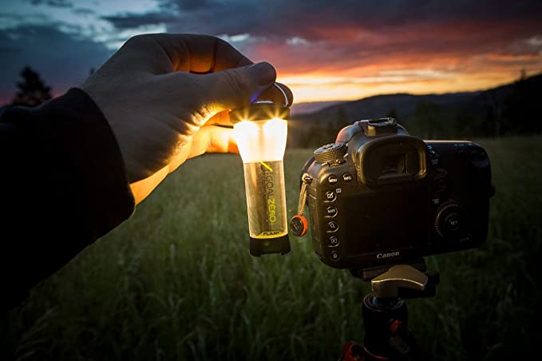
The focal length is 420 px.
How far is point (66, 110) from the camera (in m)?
0.283
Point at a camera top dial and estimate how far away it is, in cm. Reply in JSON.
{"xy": [330, 152], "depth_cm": 32.3}
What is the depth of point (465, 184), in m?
0.340
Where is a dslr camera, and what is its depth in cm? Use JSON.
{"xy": [394, 196], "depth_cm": 31.9}
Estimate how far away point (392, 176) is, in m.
0.316
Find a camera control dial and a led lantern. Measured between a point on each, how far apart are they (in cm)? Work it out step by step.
Camera control dial: at (450, 220), depth ≈ 32.7 cm
Led lantern: at (263, 172), depth ≈ 32.9 cm
Gap across the image ≈ 14.9 cm
Depth gap = 32.9 - 32.7 = 0.2 cm
Distance = √(gap across the image² + depth gap²) = √(14.9² + 0.2²) = 14.9 cm
